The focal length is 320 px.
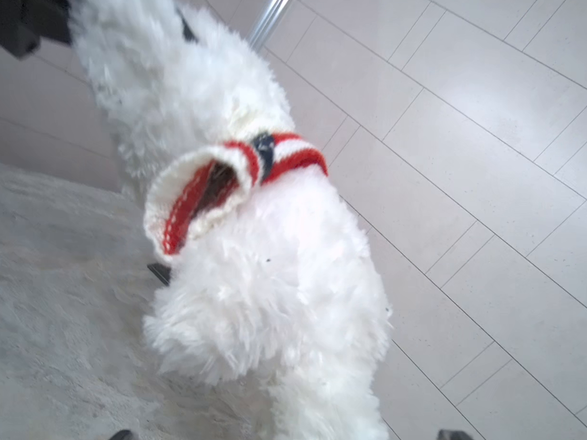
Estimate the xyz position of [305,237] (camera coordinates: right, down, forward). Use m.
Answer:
(0.005, 0.009, 0.146)

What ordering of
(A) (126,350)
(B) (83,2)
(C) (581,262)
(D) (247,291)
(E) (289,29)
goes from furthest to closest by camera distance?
(E) (289,29), (C) (581,262), (A) (126,350), (B) (83,2), (D) (247,291)

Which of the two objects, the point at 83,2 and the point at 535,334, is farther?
the point at 535,334

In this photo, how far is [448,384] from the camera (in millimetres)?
583

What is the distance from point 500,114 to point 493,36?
138mm

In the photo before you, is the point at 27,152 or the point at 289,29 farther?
the point at 289,29

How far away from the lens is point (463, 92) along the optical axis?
65.3 cm

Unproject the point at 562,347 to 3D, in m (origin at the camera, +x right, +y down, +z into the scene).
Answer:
(0.446, 0.200, 0.524)

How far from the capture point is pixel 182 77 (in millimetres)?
153

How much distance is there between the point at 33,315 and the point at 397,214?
615mm

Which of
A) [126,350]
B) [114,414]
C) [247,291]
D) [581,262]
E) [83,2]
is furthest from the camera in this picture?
[581,262]

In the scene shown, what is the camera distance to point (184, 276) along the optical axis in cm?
12.4

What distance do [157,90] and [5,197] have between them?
1.668 ft

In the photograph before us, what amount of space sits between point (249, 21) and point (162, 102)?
78.5cm

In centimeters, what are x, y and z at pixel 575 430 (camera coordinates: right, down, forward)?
(46.1, 32.0, 49.7)

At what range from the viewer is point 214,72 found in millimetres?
164

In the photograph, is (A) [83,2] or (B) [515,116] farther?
(B) [515,116]

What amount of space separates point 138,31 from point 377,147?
0.615 meters

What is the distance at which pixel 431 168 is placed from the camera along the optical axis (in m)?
0.656

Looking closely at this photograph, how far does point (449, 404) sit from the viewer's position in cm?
57.6

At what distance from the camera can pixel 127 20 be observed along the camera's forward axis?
147 millimetres

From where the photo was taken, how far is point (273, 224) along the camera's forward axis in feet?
0.463

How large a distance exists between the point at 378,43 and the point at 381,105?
4.99 inches
